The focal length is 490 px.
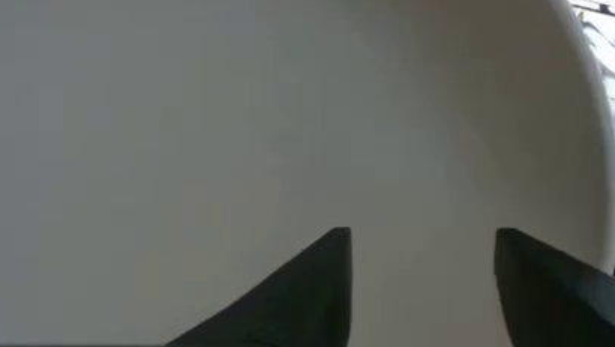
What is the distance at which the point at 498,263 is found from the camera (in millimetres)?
99

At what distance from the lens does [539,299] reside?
0.258ft

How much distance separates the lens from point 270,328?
6.3cm

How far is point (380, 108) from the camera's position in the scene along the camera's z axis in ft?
0.448

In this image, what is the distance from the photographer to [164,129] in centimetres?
14.8

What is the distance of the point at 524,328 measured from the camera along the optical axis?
85 millimetres

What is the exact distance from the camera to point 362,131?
14.0cm

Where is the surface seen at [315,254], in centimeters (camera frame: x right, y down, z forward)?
(0.2, 1.5, 8.9)

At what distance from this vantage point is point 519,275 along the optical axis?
0.283 ft

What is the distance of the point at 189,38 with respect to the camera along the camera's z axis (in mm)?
138

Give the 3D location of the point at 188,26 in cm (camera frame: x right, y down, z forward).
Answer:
(-3.2, -4.0, 13.7)
